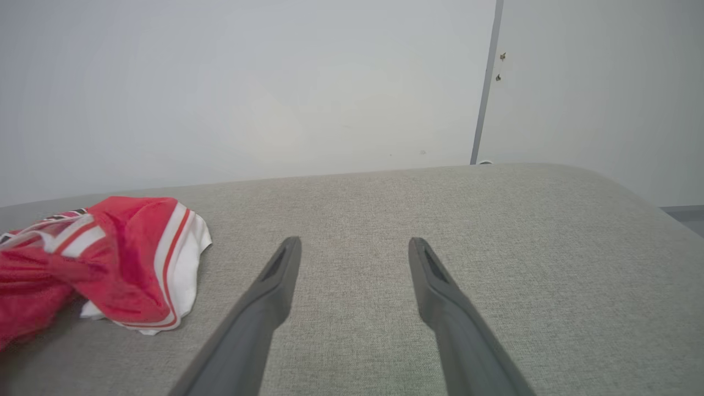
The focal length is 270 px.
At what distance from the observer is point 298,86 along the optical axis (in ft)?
1.605

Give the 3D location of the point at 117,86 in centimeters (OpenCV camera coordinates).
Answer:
(-43.0, -20.5, 48.1)

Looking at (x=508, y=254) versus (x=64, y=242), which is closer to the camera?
(x=64, y=242)

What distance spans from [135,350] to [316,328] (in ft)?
0.407

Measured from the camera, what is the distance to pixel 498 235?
0.814 ft

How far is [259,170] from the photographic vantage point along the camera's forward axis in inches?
22.55

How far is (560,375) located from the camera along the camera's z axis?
14.9cm

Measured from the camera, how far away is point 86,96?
48.8cm

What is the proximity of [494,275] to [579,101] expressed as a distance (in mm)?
557

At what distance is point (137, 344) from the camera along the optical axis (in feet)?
0.594

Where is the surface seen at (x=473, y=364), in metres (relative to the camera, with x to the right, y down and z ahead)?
(0.027, 0.038, 0.061)

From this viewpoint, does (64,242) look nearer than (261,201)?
Yes

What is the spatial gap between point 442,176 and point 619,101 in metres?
0.499

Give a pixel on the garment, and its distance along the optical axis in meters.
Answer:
(104, 259), 0.172 meters

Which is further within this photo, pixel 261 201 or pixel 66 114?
pixel 66 114

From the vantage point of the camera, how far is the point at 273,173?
57.7 centimetres

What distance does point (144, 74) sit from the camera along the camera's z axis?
473 mm

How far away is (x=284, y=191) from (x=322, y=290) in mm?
178
